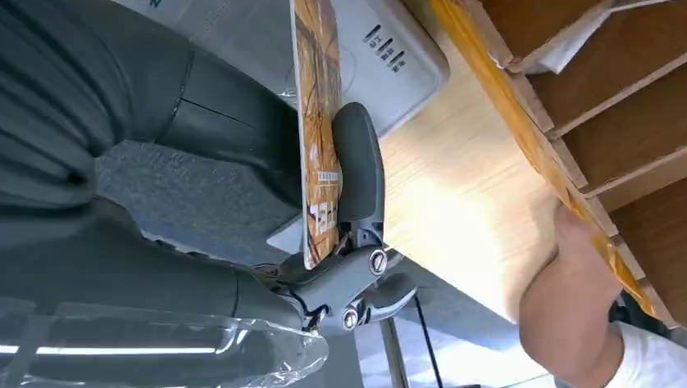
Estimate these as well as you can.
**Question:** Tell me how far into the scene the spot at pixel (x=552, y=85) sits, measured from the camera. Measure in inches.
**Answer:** Roughly 4.8 inches.

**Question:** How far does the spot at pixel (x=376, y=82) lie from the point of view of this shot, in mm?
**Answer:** About 161 millimetres from the camera.

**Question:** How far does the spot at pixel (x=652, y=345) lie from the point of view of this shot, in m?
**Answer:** 0.506 metres or so.

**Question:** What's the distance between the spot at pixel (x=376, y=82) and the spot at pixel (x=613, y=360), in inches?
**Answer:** It's about 21.4 inches.

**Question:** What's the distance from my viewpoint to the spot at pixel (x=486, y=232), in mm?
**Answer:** Roughly 331 millimetres from the viewpoint.

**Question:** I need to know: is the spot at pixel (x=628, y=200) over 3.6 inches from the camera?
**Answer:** Yes

